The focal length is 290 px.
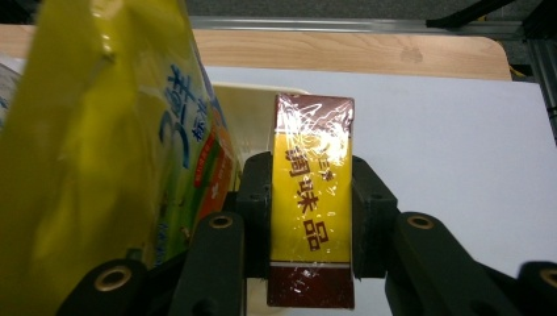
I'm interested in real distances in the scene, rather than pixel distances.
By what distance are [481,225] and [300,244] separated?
22.3 centimetres

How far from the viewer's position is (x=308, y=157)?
89mm

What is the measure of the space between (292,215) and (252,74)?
245mm

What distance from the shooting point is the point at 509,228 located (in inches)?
9.17

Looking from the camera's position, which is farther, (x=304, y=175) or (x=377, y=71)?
(x=377, y=71)

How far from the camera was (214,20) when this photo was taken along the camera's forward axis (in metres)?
1.144

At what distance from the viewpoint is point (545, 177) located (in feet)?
0.807

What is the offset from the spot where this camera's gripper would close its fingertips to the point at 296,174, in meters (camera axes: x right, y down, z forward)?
(-0.003, -0.001, -0.024)

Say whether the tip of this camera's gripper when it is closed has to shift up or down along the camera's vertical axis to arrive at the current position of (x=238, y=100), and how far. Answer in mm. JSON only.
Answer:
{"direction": "up", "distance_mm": 47}

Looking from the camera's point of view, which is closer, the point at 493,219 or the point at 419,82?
the point at 493,219

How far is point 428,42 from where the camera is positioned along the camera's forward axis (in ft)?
1.075

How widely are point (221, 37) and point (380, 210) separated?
1.100 ft

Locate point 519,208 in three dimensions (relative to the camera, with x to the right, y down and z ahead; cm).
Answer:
(20.3, 4.3, 23.8)

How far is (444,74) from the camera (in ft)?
1.022

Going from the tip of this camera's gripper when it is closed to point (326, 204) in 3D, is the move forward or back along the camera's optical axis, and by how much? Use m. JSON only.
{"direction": "back", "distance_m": 0.026}

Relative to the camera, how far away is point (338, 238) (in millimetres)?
85

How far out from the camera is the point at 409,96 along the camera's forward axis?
0.922ft

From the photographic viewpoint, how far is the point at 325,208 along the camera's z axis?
0.284 feet

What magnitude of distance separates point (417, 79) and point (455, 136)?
6.8 cm

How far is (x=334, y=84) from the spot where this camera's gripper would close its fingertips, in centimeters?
20.3

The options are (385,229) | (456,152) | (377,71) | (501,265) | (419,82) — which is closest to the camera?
(385,229)

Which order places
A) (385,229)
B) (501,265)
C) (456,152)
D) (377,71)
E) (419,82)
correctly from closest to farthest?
(385,229), (501,265), (456,152), (419,82), (377,71)

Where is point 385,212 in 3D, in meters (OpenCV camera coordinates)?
(0.028, 0.014, 0.074)

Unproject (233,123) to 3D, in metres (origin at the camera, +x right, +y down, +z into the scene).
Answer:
(-0.036, -0.028, 0.230)

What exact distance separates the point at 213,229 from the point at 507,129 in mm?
304

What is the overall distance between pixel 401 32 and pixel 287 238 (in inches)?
47.01

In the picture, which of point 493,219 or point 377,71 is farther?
point 377,71
